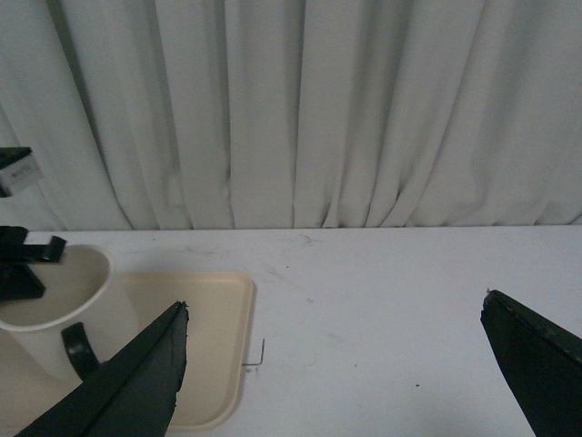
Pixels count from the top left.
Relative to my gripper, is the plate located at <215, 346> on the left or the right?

Left.

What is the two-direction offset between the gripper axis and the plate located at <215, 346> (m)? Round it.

It's 0.10 metres left and 0.26 metres down in the gripper's frame.

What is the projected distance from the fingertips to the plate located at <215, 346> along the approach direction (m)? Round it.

Around 0.21 metres forward.

